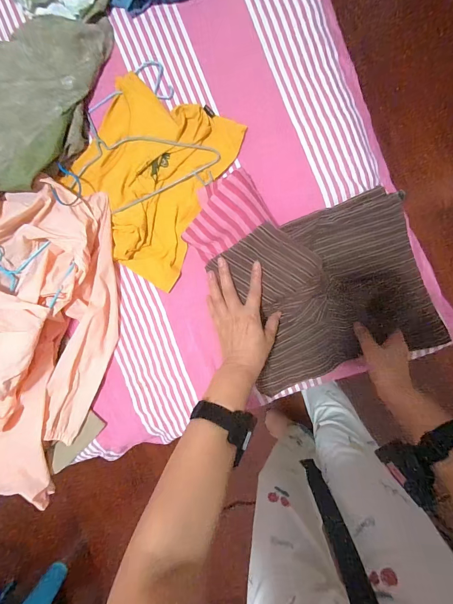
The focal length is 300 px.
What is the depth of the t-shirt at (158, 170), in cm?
53.1
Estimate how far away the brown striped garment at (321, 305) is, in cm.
46.1
